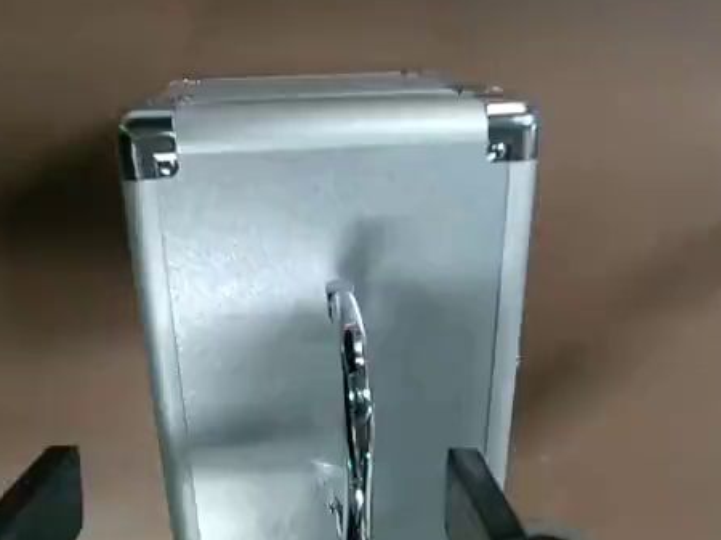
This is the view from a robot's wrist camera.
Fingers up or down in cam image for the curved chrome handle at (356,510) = down
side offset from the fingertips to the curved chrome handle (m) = right 0.028
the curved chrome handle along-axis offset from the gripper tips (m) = 0.073
